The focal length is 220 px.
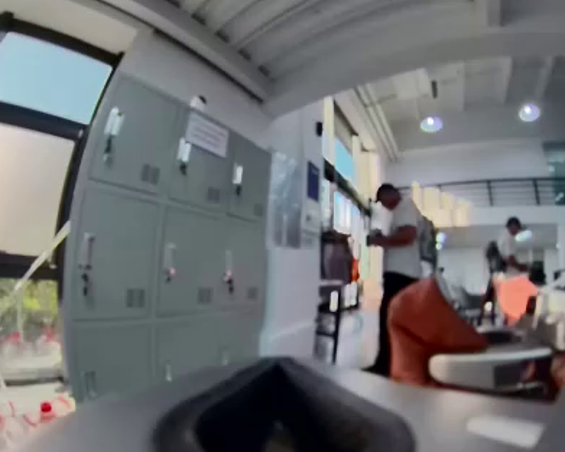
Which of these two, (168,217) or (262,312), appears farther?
(262,312)

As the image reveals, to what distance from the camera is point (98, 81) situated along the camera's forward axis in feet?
2.63

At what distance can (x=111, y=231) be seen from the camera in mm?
603

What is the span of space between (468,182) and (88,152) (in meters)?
7.81

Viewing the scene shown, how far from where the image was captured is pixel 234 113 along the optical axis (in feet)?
5.71

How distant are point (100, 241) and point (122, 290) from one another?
0.587 feet

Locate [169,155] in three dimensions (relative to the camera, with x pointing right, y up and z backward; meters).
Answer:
(-0.443, 0.290, -0.797)

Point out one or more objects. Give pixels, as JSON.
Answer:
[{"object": "person", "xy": [395, 263]}]

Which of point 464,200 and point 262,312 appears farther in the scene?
point 464,200

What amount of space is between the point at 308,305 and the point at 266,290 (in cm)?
41.4

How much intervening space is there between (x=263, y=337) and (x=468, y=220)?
692.5cm

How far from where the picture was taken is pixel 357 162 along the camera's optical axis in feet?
18.94

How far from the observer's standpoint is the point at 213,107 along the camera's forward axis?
1.56 meters

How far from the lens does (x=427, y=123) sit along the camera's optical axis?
18.830 ft

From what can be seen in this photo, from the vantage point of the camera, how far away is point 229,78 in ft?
5.60

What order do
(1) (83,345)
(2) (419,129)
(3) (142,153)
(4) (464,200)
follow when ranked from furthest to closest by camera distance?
(2) (419,129)
(4) (464,200)
(3) (142,153)
(1) (83,345)

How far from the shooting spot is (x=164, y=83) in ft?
4.01

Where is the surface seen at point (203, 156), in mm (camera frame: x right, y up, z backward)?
(-350, 314, -925)
